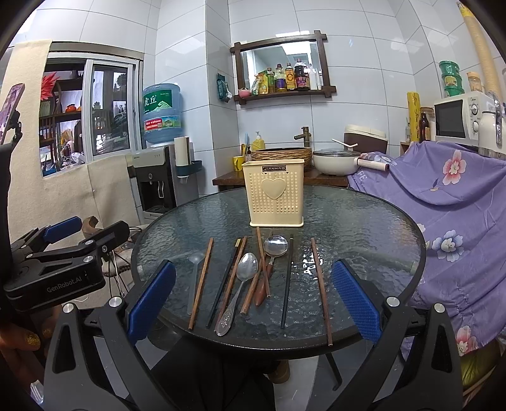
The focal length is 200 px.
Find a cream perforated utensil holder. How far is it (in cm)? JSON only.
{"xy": [274, 193], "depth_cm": 44.8}
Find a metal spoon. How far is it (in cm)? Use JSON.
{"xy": [240, 285], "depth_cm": 28.2}
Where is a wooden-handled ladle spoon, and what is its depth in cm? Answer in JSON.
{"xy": [275, 247], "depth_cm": 35.4}
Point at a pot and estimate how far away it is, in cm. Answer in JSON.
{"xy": [337, 161], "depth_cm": 91.8}
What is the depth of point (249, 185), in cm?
45.8
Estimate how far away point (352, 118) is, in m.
1.182
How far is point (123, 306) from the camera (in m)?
0.064
